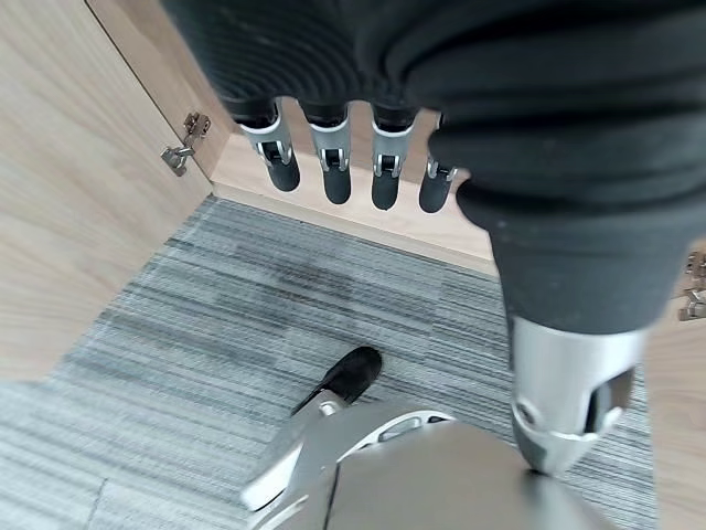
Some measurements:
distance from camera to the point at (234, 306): 61.4 cm
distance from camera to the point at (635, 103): 4.5 cm
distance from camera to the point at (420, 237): 60.8 cm
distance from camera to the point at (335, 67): 7.4 cm
